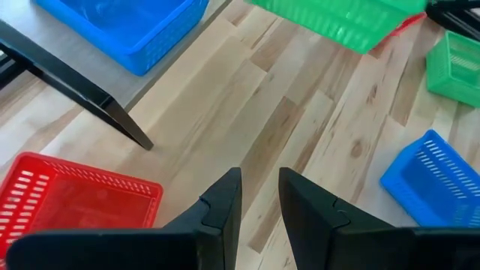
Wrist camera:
forward distance from the jaw tips along the gripper's axis to the red basket seen at (x=61, y=194):
16 centimetres.
fingertip plane to the blue basket seen at (x=430, y=180):
27 centimetres.
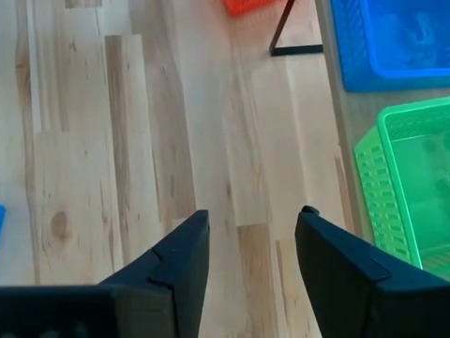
forward distance from the jaw tips along the gripper's axis to the green basket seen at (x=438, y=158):
13 centimetres.
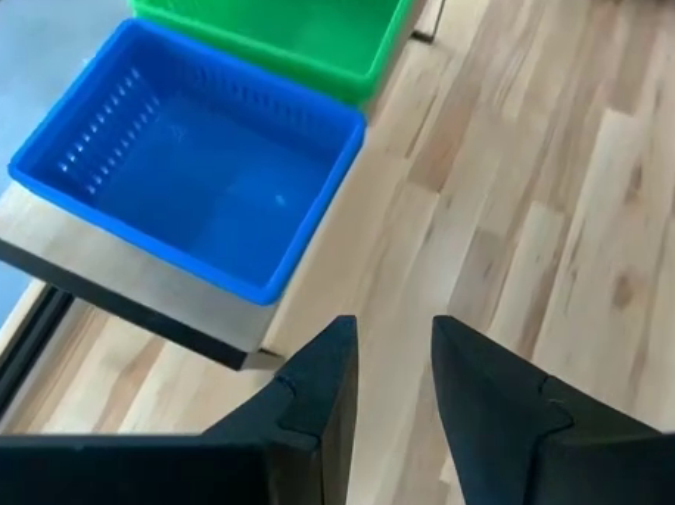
forward distance from the jaw tips along the gripper's axis to the green basket seen at (x=311, y=31):
30 centimetres.
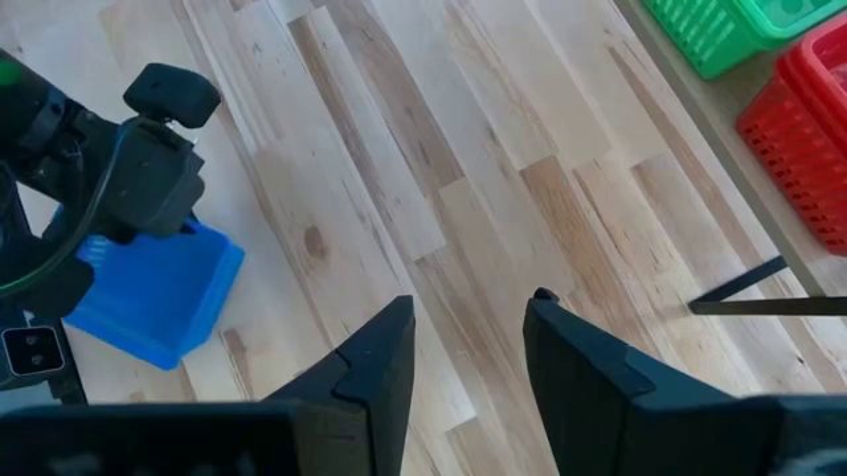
forward distance from the jaw tips along the gripper's axis to the red basket seen at (x=792, y=123):
11 centimetres.
